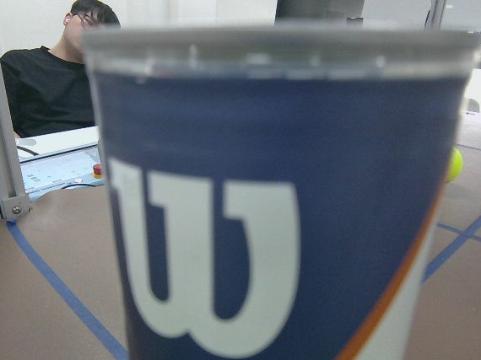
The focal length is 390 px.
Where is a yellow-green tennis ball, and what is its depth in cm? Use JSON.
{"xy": [457, 169], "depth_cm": 56.2}
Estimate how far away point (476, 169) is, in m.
0.664
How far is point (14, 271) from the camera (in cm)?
37.6
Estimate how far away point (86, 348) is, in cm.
29.1
